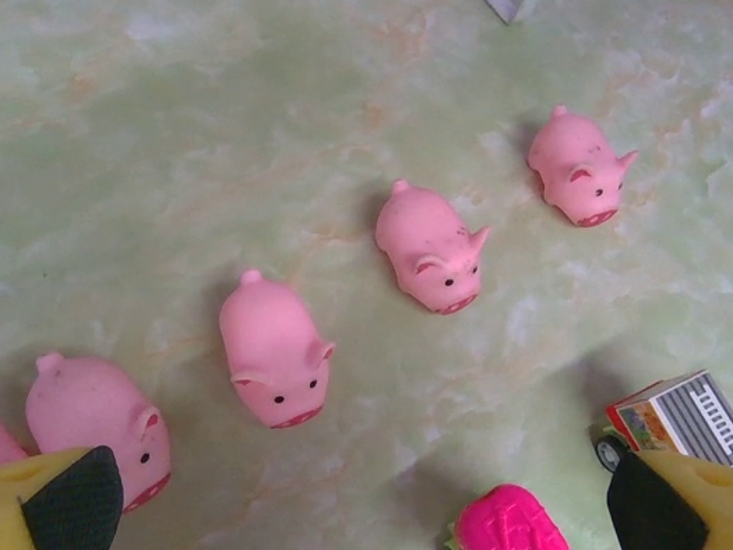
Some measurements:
- Depth to the magenta-topped toy at [511, 539], please.
- roughly 5.8 inches
- Guess how far the spot at [620, 288] is from the lens.
- roughly 8.9 inches
- the spot at [602, 337] vs the spot at [158, 440], which is further away
- the spot at [602, 337]
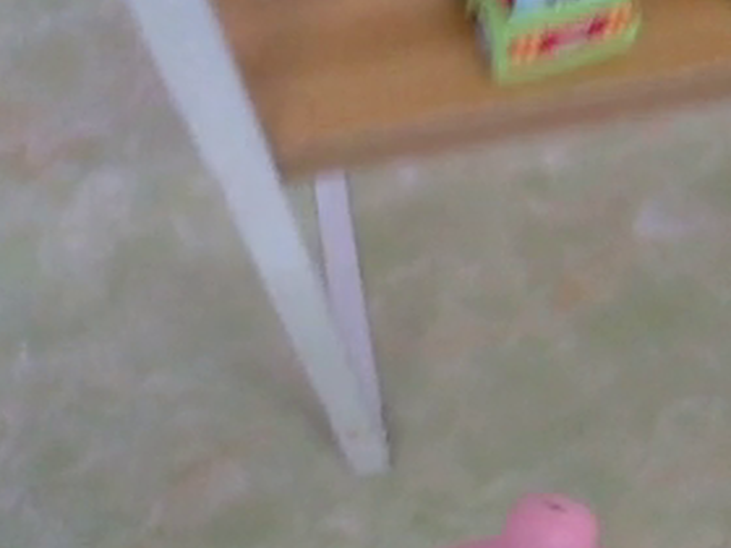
- Depth to the spot at [1, 377], please.
- roughly 14.6 inches
- Guess how far the spot at [411, 538] is from the lens.
- roughly 12.6 inches
- the spot at [638, 241] vs the spot at [656, 110], which is further away
- the spot at [638, 241]
